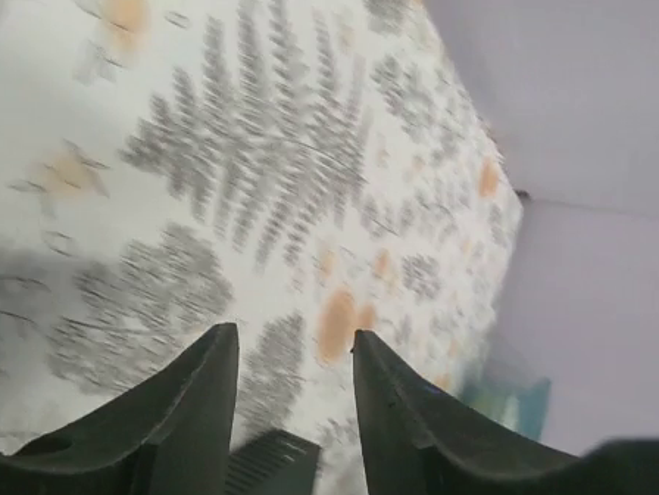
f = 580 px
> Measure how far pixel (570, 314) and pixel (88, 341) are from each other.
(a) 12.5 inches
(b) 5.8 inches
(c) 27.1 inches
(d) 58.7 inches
(c) 27.1 inches
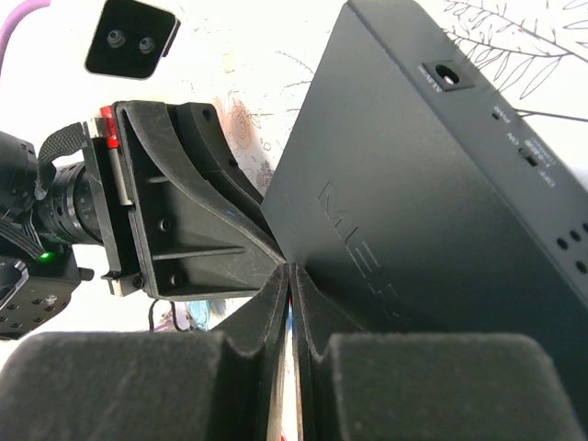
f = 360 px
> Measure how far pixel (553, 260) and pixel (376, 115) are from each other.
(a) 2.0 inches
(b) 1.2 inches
(a) 2.0 inches
